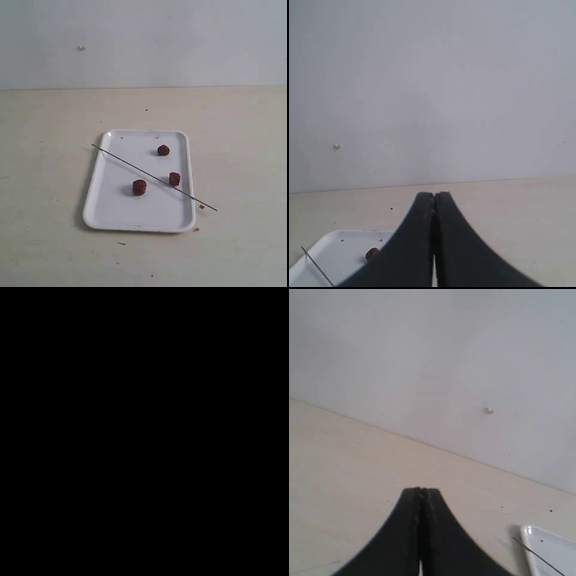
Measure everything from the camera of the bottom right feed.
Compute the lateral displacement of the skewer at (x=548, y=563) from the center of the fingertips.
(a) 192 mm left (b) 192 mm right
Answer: b
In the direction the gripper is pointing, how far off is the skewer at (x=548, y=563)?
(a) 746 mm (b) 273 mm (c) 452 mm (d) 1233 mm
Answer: b
